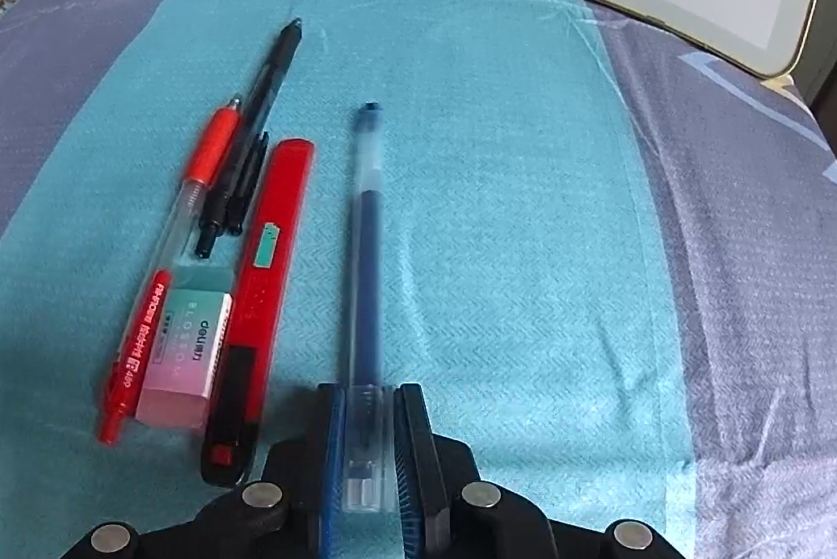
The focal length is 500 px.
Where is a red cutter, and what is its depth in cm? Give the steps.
Pixel: (262, 301)
Edge pixels: (231, 305), (281, 315)
Size in the image = √((281 - 231)² + (315 - 305)²) = 51 px
Real size ≈ 1.5 cm
Distance from the camera = focal length · real size / size in the image = 500 · 1.5 / 51 = 14.7 cm
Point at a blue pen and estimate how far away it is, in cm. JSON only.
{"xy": [368, 268], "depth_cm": 14.9}
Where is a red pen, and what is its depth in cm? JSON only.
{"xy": [145, 324], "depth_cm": 12.9}
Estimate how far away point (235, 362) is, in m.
0.125
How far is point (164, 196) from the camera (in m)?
0.169
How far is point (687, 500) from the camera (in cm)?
10.7
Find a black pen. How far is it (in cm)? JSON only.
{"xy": [254, 123], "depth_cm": 17.9}
